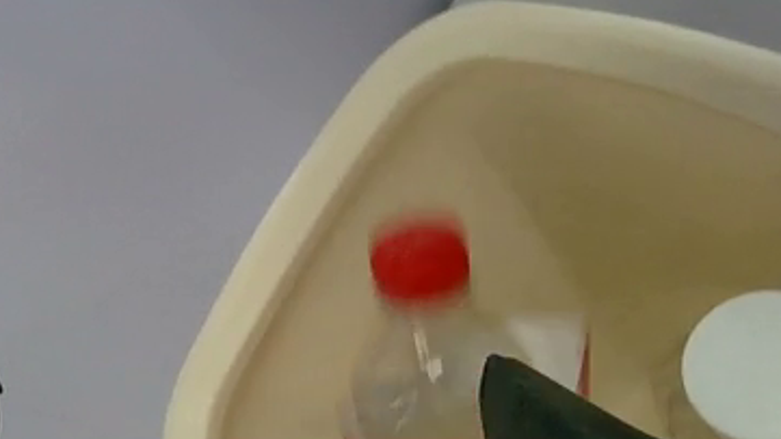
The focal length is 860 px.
1. Do you know how far the fingertips are from the bin seen at (641,171)? Use millimetres. Roughly is fine. Return JSON.
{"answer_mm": 202}
